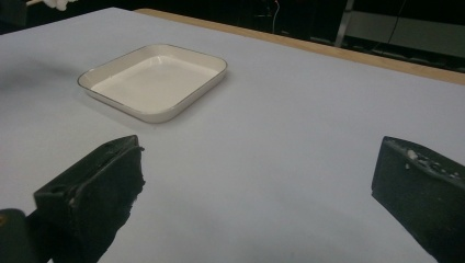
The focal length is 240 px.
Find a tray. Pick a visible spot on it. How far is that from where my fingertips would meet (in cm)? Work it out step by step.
Where the fingertips would meet: pixel (250, 145), depth ≈ 11.2 cm
Tray: pixel (150, 82), depth ≈ 31.9 cm
Forward = object depth − fingertip depth = 31.9 − 11.2 = 20.7 cm
Right of the fingertips ≈ -11.8 cm
Down from the fingertips ≈ -7.2 cm
Straight-line distance = √(forward² + right² + down²) = √(20.7² + (-11.8)² + (-7.2)²) = 24.9 cm
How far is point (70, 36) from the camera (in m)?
0.455
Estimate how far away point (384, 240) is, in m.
0.161
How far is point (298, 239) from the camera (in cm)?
16.2
